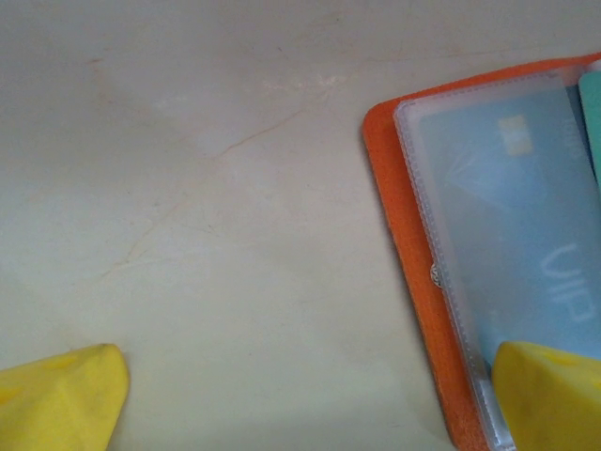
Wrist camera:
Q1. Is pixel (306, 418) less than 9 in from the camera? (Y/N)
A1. Y.

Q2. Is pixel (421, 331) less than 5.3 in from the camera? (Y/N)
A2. Y.

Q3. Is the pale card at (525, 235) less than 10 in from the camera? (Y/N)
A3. Y.

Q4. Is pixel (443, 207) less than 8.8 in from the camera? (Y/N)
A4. Y.

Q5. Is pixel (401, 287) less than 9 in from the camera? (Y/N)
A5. Y.

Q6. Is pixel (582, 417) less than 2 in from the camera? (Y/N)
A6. N.

